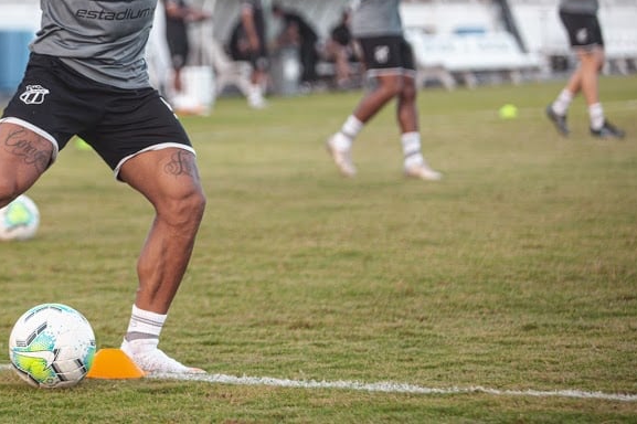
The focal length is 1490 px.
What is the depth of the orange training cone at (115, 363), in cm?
583.6
